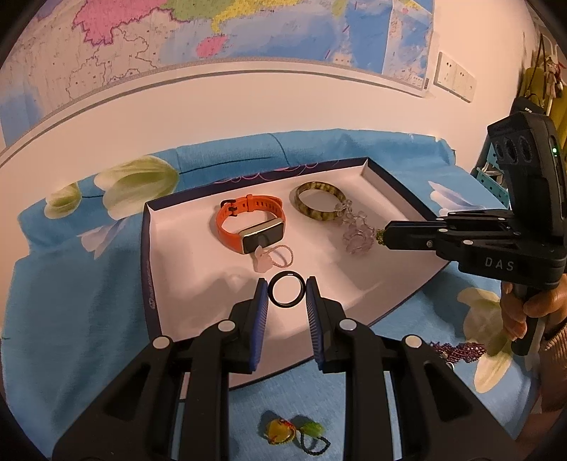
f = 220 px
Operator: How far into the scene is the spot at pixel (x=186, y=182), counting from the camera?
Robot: 26.5 centimeters
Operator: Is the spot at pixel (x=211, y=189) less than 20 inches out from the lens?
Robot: Yes
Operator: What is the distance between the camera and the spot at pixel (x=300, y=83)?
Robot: 25.5 centimeters
